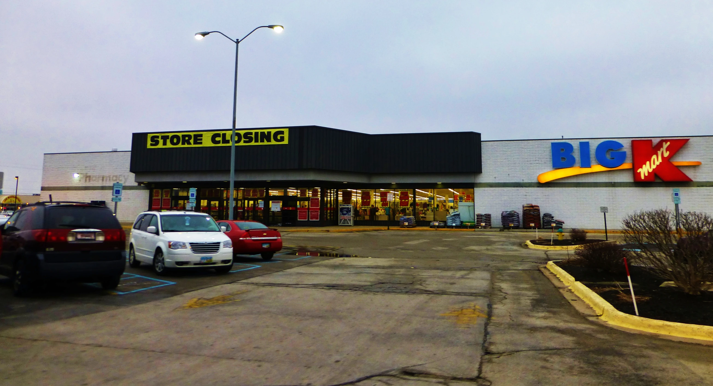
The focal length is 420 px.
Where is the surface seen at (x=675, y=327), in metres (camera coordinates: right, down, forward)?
(4.57, 1.92, 5.98)

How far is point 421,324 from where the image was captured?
21.0ft

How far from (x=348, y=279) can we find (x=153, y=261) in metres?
5.40

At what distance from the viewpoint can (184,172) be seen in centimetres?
3666

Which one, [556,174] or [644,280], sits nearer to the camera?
[644,280]

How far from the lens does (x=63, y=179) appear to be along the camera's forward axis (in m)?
40.3

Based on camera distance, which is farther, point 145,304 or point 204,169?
point 204,169

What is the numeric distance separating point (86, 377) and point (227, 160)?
105 feet

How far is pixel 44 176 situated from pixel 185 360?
46087 mm

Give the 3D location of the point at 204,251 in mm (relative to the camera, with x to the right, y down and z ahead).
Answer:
(-4025, 1541, 11055)

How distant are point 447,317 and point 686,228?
4777 mm

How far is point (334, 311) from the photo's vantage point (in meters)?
7.24

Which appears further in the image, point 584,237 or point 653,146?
point 653,146

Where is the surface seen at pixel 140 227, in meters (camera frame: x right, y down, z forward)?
(-6.49, 1.04, 12.57)

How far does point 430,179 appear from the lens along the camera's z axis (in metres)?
35.7

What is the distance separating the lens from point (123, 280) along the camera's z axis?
10227 millimetres

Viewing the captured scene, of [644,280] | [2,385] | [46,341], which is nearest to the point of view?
[2,385]

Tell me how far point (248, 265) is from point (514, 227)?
2511 centimetres

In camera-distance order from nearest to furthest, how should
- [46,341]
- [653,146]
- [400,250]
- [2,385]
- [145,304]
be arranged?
[2,385], [46,341], [145,304], [400,250], [653,146]

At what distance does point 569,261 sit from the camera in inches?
512

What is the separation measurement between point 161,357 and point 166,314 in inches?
93.0

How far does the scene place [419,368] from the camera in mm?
4551

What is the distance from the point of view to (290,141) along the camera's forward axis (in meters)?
33.7
